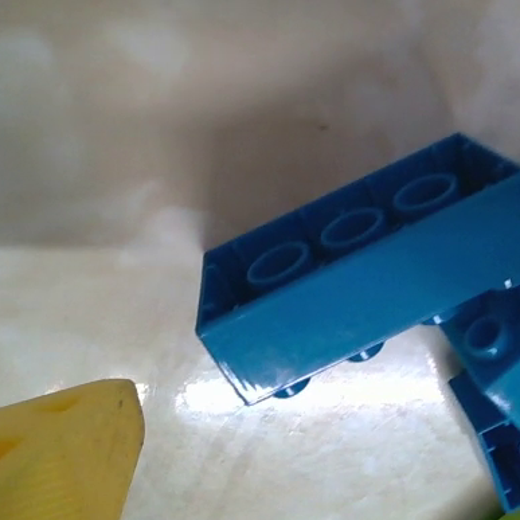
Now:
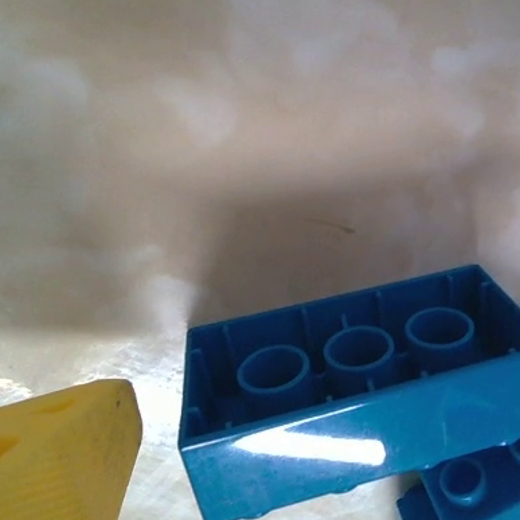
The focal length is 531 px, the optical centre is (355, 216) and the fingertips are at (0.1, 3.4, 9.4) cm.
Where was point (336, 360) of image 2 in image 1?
[331, 240]
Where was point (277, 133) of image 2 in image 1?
[227, 49]
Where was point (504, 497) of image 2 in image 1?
out of view
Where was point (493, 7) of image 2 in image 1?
out of view
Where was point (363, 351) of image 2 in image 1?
[355, 228]
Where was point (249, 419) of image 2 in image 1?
[253, 298]
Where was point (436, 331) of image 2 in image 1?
[420, 194]
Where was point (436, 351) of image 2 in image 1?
[420, 209]
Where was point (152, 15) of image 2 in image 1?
out of view
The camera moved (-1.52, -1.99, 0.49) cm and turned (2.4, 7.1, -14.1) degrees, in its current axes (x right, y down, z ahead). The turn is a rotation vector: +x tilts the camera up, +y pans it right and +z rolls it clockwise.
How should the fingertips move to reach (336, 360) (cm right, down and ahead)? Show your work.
Same point in image 1: (331, 240)
Lens distortion: small
Without the rotation = (331, 240) rotated by (-2.4, -7.1, 14.1) degrees = (257, 248)
Shift in y = 248 − 360 = -112 px
Pixels from centre = 248 − 216 = 32 px
Depth = (focal length × move down − pixels from centre × move ahead) ÷ shift = (531 × (-1.99) − 32 × 0.49) ÷ (-112) = (-1056.69 − 15.68) ÷ (-112) = -1072.37 ÷ (-112) = 9.6 cm
Right of the camera = (x − centre x) × depth ÷ focal length = (336 − 355) × 9.6 ÷ 531 = -0.3 cm
Down from the camera = (y − centre y) × depth ÷ focal length = (360 − 216) × 9.6 ÷ 531 = 2.6 cm
Offset = (right, down, depth) − fingertips = (-0.3, 2.6, 9.6) − (0.1, 3.4, 9.4) = (-0.4, -0.8, 0.2) cm
Between the fingers? maybe
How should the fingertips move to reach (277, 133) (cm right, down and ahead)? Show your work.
Same point in image 1: (227, 49)
Lens distortion: small
Without the rotation = (227, 49) rotated by (-2.4, -7.1, 14.1) degrees = (201, 33)
Shift in y = 33 − 133 = -100 px
Pixels from centre = 33 − 216 = -183 px
Depth = (focal length × move down − pixels from centre × move ahead) ÷ shift = (531 × (-1.99) − (-183) × 0.49) ÷ (-100) = (-1056.69 − (-89.67)) ÷ (-100) = -967.02 ÷ (-100) = 9.7 cm
Right of the camera = (x − centre x) × depth ÷ focal length = (277 − 355) × 9.7 ÷ 531 = -1.4 cm
Down from the camera = (y − centre y) × depth ÷ focal length = (133 − 216) × 9.7 ÷ 531 = -1.5 cm
Offset = (right, down, depth) − fingertips = (-1.4, -1.5, 9.7) − (0.1, 3.4, 9.4) = (-1.5, -4.9, 0.3) cm
Between the fingers? no
